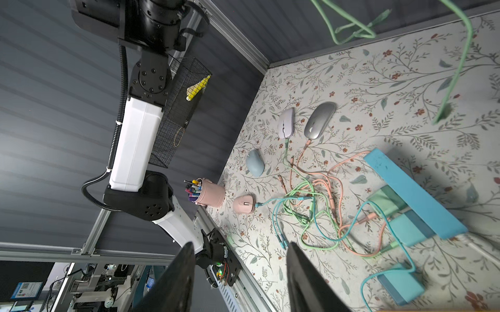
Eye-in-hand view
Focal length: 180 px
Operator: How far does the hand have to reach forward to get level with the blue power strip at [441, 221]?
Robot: 12.3cm
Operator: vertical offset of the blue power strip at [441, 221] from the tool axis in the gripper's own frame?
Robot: 10.5cm down
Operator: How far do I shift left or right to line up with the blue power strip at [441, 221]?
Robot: 28.3cm right
